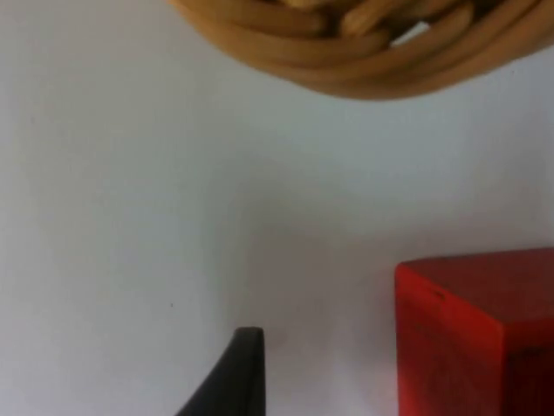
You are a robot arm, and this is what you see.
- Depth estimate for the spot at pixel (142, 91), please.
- 127 millimetres
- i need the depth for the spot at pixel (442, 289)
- 114 millimetres
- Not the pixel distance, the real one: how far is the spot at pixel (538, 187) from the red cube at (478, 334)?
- 65 millimetres
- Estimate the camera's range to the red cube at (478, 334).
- 100 millimetres
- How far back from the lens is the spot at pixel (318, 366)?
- 142 millimetres
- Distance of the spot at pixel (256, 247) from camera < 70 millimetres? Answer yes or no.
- no
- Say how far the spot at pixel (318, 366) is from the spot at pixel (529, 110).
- 89 millimetres
